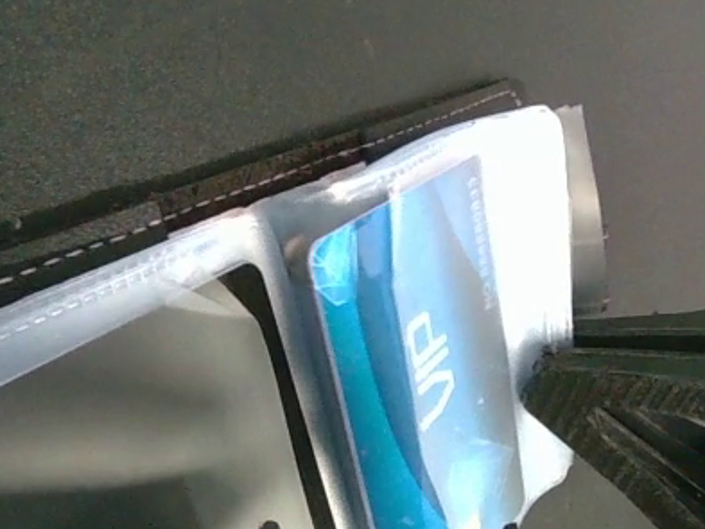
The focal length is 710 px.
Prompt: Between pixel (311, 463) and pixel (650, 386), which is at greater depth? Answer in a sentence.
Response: Pixel (650, 386) is the farther one.

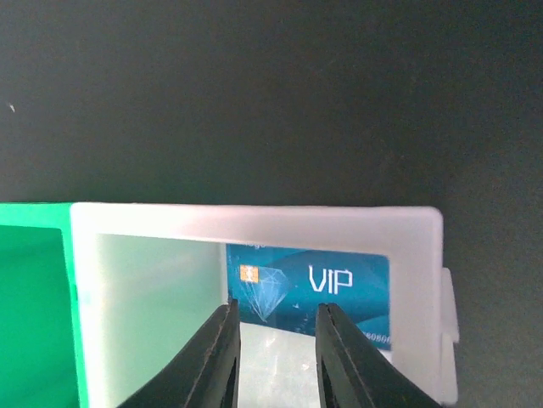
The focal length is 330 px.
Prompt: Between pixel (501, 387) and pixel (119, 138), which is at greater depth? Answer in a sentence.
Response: Pixel (119, 138) is the farther one.

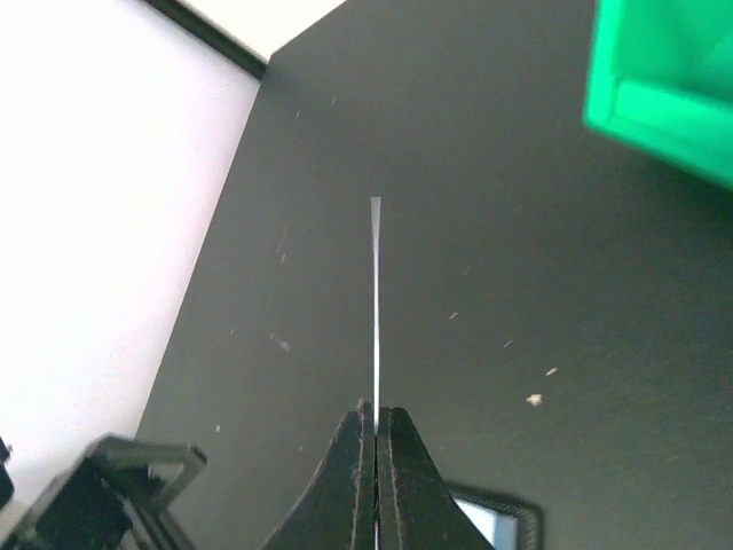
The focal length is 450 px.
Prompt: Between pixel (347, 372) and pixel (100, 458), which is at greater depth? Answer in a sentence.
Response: Pixel (347, 372) is the farther one.

